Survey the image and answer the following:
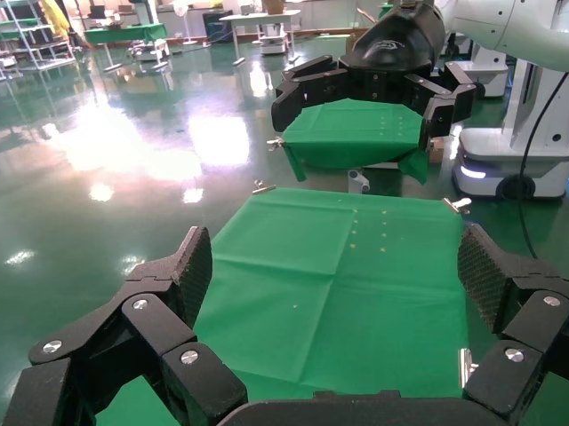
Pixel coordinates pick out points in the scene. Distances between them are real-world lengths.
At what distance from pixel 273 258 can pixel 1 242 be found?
76.46 inches

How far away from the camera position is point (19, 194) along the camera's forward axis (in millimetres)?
2554

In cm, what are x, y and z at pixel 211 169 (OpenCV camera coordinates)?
(-49.9, -30.3, 270.6)

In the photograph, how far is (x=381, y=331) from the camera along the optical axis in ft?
2.118

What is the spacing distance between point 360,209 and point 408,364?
0.449 meters

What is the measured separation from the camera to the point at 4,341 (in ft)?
5.067

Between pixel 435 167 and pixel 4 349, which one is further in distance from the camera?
pixel 435 167

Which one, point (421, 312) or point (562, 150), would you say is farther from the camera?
point (562, 150)

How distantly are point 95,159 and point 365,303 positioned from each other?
2.788 metres

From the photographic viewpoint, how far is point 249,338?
0.658 metres

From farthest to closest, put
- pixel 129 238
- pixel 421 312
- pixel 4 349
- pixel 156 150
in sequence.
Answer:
pixel 156 150 → pixel 129 238 → pixel 4 349 → pixel 421 312

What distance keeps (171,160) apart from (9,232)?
107.5cm

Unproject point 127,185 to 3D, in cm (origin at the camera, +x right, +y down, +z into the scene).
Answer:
(-100.9, -17.5, 256.8)

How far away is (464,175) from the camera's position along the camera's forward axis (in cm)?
190.6

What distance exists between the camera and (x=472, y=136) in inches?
77.36

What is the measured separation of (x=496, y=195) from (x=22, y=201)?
2.759m

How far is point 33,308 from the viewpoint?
1.687 meters

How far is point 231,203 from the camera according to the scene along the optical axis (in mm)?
2315

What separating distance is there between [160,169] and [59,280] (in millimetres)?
1112

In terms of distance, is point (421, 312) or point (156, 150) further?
point (156, 150)

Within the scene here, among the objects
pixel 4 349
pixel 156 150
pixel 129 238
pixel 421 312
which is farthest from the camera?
pixel 156 150

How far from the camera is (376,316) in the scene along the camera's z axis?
67.6cm

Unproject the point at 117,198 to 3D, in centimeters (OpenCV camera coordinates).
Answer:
(-101.9, -9.0, 244.1)
